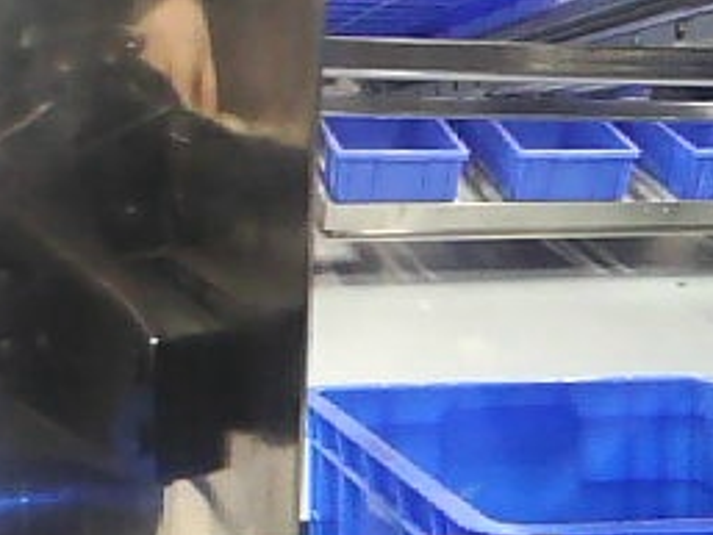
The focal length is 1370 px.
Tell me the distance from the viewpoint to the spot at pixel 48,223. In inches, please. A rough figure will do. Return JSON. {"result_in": 7}
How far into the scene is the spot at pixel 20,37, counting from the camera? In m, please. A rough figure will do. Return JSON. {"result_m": 0.18}
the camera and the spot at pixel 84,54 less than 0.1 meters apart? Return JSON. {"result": false}
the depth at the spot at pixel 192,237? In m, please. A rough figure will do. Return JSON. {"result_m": 0.19}
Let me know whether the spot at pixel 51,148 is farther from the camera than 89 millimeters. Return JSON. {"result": true}
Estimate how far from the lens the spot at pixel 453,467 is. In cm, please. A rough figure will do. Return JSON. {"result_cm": 100}
